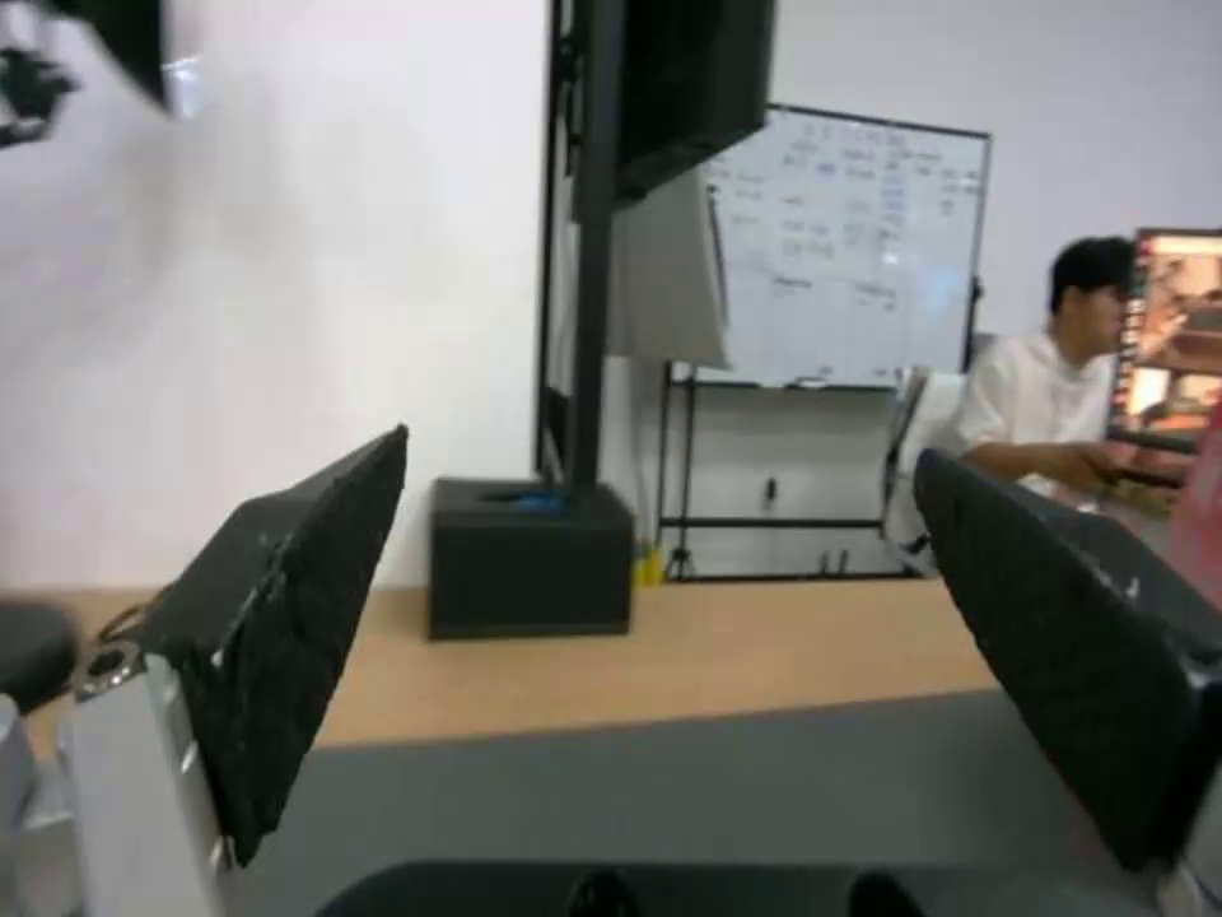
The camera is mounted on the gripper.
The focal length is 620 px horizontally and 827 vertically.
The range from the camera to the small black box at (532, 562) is 59.9 cm.
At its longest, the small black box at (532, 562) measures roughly 19.6 cm.
